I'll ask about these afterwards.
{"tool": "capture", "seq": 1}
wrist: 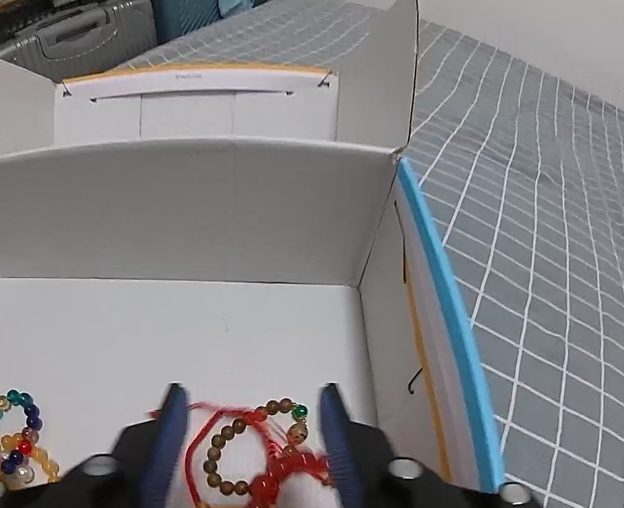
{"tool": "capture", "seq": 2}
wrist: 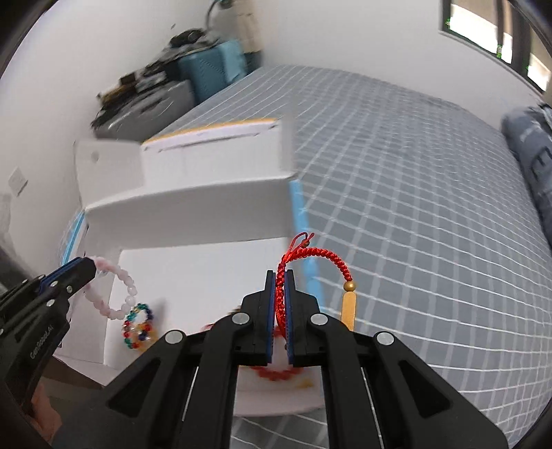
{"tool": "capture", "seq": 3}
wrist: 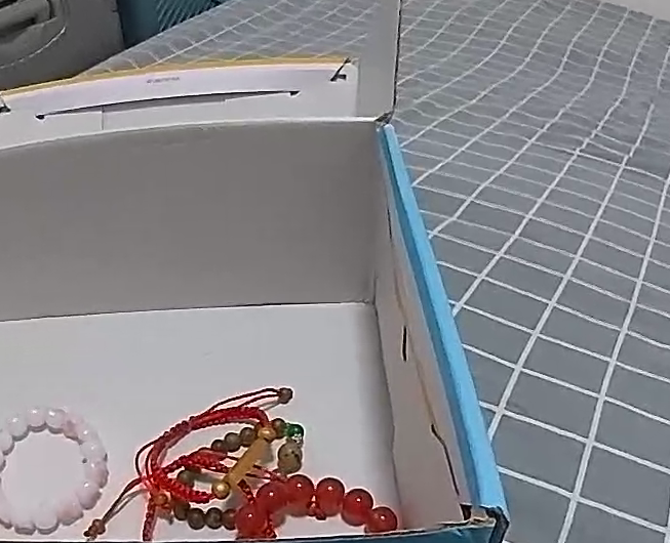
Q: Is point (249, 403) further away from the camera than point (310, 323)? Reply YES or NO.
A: NO
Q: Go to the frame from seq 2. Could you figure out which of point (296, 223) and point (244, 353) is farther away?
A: point (296, 223)
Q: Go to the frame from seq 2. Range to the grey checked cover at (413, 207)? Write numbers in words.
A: fifteen inches
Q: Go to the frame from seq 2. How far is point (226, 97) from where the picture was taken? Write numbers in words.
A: thirty inches
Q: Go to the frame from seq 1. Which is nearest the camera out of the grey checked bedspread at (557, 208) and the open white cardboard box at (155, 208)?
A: the open white cardboard box
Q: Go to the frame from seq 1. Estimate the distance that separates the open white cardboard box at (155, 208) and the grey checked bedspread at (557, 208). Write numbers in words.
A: twenty inches
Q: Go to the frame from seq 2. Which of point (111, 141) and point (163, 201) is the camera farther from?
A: point (111, 141)
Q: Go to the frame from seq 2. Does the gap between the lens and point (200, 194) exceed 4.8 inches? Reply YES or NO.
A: YES
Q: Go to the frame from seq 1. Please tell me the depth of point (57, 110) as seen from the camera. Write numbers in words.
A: fifteen inches
